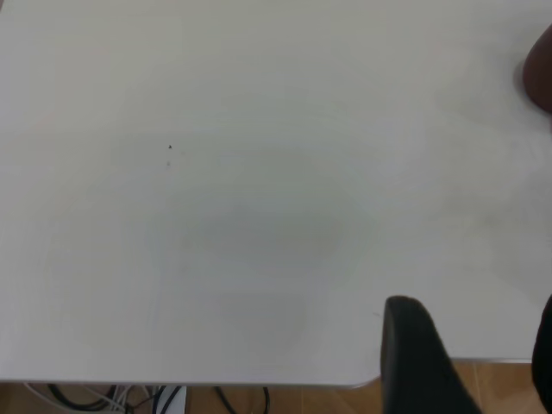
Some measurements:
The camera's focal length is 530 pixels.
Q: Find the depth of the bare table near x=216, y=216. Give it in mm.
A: 519
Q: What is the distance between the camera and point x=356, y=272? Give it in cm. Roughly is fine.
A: 50
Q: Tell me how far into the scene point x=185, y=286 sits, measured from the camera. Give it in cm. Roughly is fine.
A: 49
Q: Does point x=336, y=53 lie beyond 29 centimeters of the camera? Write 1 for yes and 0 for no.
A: 1
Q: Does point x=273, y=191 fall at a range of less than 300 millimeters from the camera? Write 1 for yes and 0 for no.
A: 0
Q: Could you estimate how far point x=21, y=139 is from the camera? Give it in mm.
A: 549
